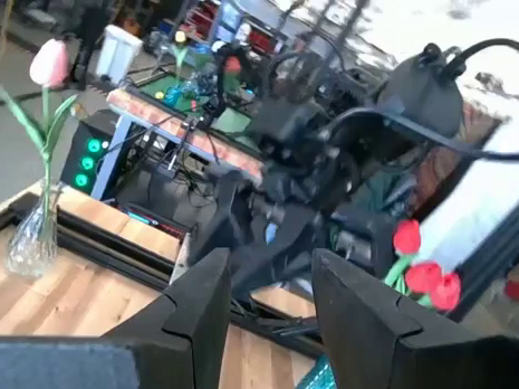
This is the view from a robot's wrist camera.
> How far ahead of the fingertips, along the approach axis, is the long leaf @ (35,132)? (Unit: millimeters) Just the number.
326
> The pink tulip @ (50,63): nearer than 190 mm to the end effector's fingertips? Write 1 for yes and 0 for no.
0
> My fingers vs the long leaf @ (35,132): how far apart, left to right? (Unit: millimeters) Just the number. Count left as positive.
254
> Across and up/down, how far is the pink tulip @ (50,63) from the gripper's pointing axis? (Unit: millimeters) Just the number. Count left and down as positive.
221, -67
